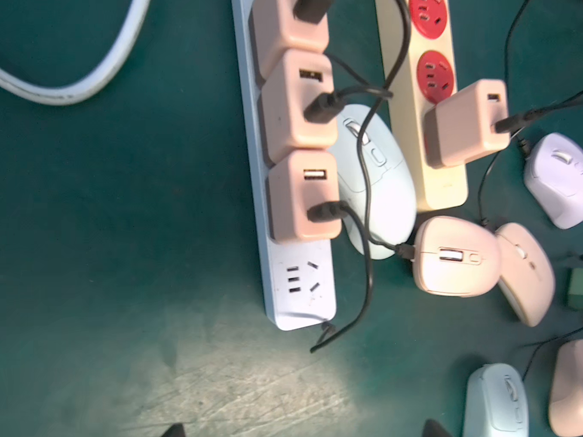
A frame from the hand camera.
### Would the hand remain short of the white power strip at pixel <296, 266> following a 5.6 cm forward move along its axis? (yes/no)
Yes

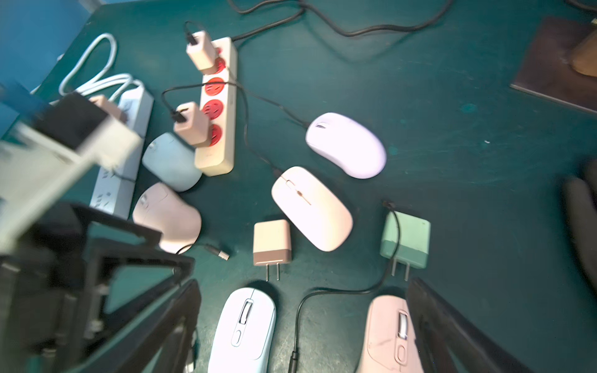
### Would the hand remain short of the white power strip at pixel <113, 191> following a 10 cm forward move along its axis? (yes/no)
Yes

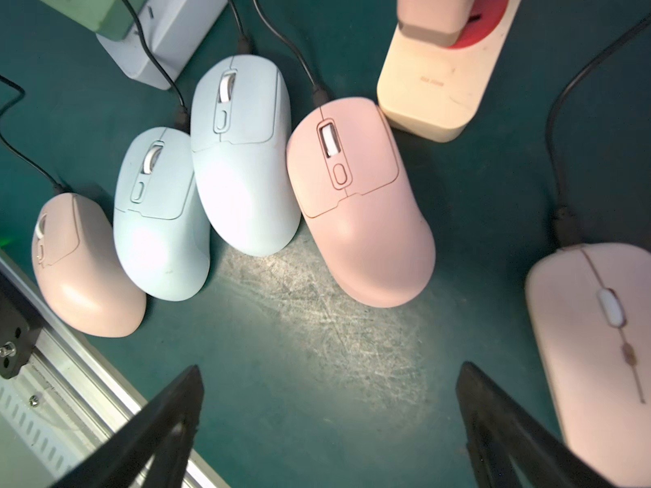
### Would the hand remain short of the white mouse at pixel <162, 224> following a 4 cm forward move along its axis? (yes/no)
Yes

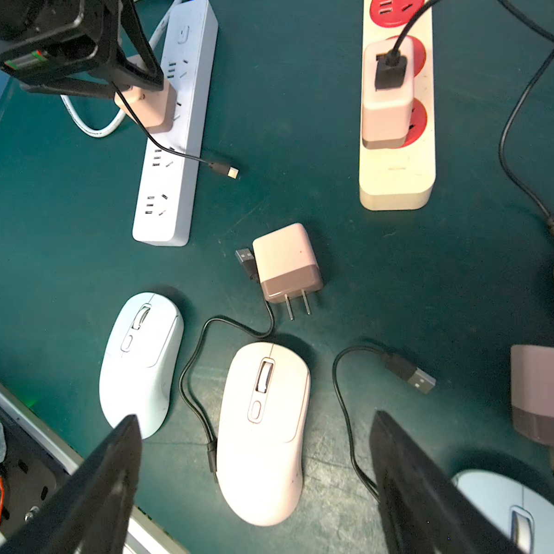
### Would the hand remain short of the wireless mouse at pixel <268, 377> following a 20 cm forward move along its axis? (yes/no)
No

